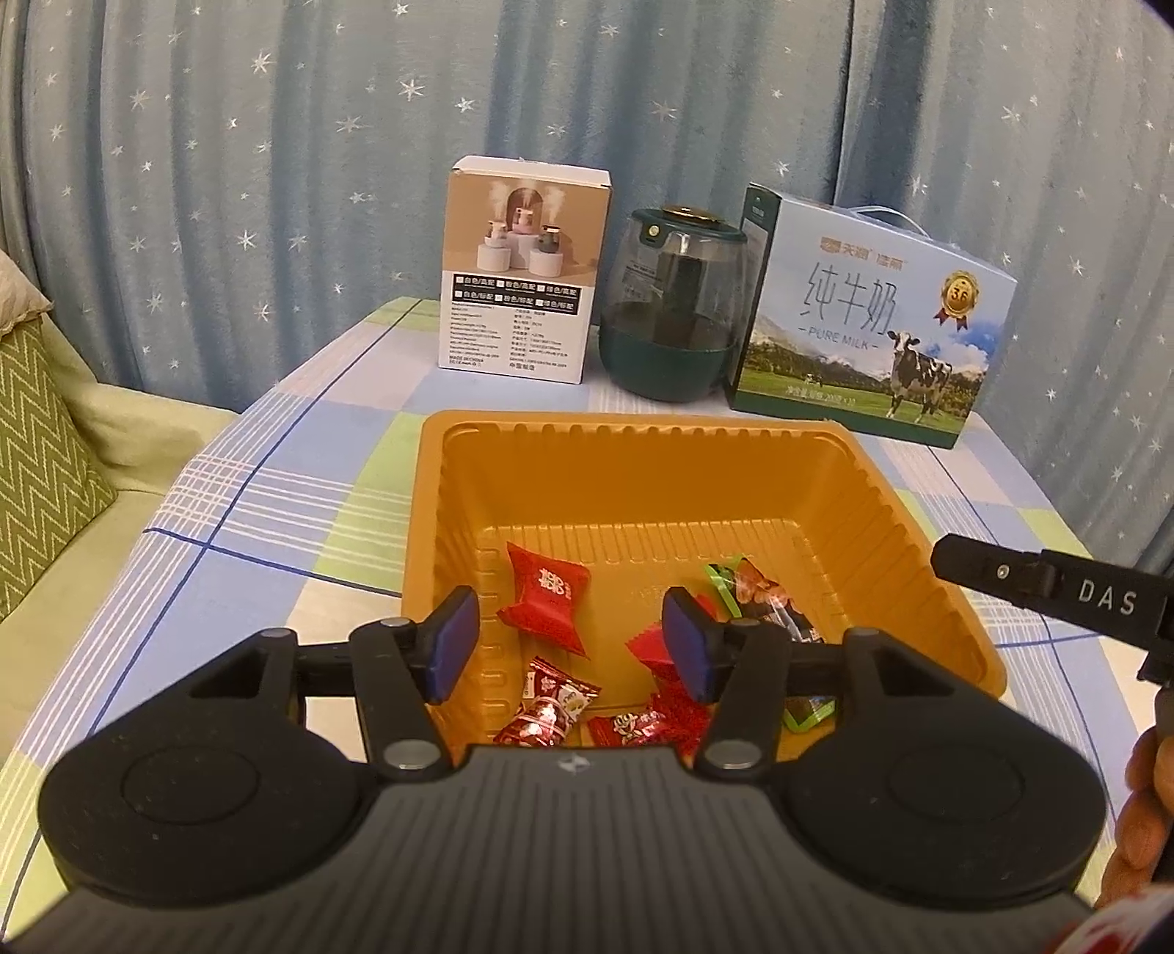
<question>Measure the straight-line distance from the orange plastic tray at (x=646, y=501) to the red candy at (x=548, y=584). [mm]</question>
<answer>100 mm</answer>
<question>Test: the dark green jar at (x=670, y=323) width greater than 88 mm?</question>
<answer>yes</answer>
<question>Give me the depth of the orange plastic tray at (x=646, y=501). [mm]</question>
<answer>336 mm</answer>
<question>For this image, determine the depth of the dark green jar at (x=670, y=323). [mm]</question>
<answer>443 mm</answer>
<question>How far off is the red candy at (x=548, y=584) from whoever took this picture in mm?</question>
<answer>262 mm</answer>
